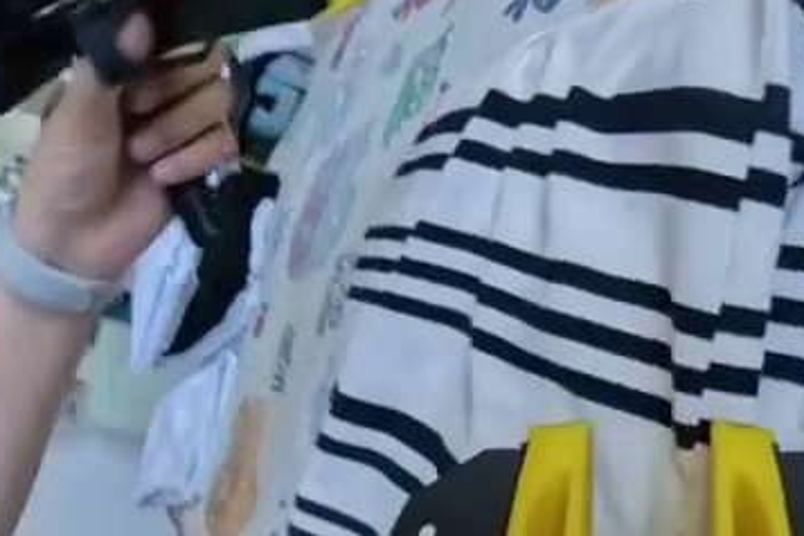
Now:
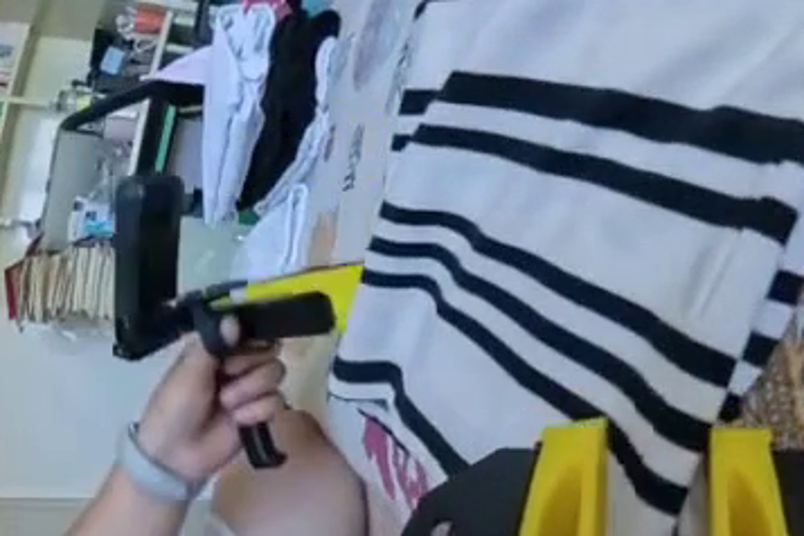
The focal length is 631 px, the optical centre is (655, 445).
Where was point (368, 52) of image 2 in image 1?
[303, 245]
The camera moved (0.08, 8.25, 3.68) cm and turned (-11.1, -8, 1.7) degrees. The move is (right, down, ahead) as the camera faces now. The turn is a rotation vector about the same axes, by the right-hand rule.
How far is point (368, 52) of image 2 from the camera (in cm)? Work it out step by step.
In image 1: (303, 245)
Lens distortion: too large to triangulate
Estimated depth ≈ 49.3 cm
